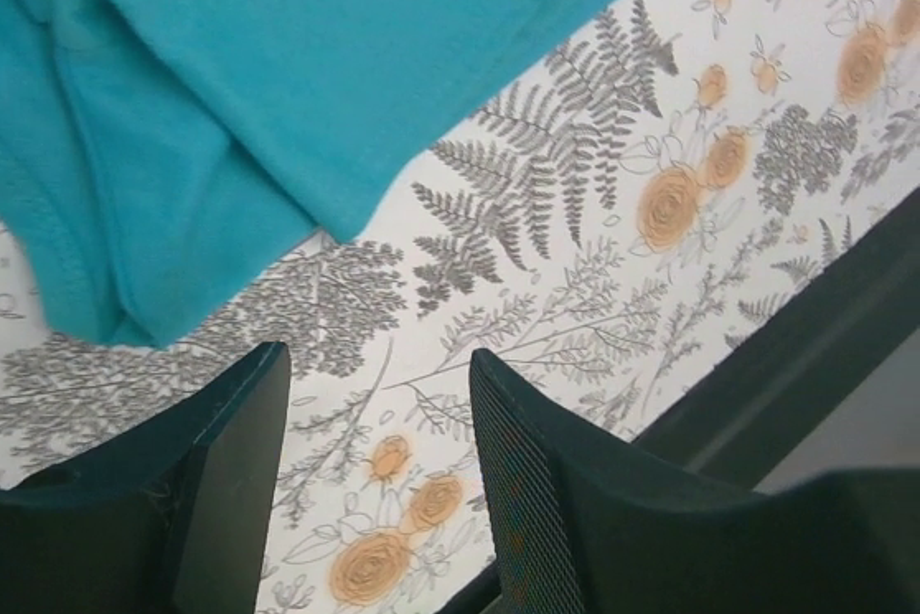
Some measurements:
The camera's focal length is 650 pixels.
In the image, the sideways direction toward the teal cloth seen at [178, 76] for the gripper is left.
Measured against the teal cloth seen at [178, 76], the flowered table cover seen at [625, 213] falls to the right in the image.
In terms of distance from the viewer, the teal cloth seen at [178, 76] is, compared with the flowered table cover seen at [625, 213], closer.
Vertical direction in the photo, the teal cloth seen at [178, 76] to the flowered table cover seen at [625, 213]: down.
